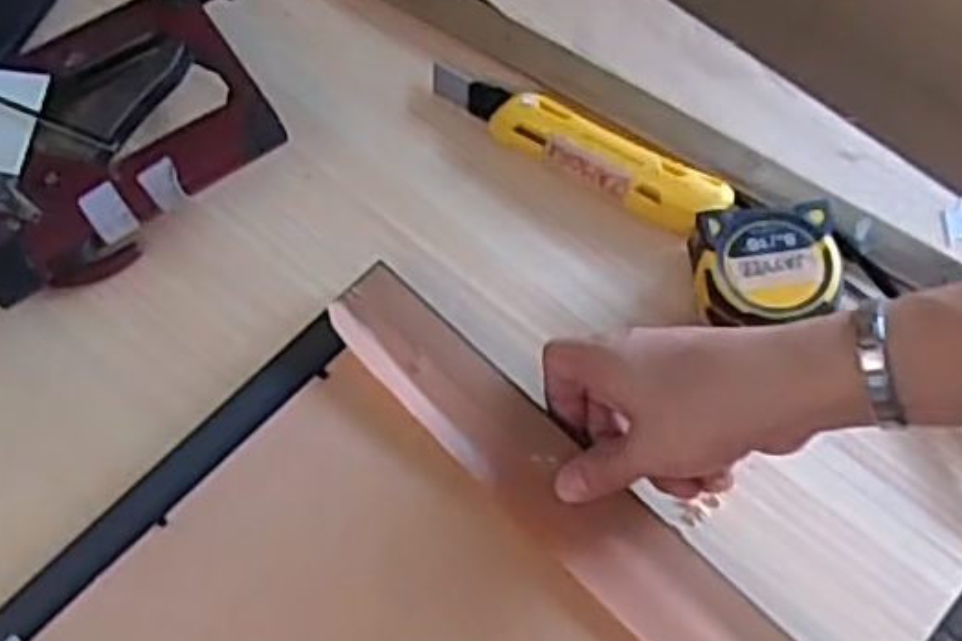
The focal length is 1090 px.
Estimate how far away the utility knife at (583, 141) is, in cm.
56.8
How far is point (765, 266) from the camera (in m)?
0.516
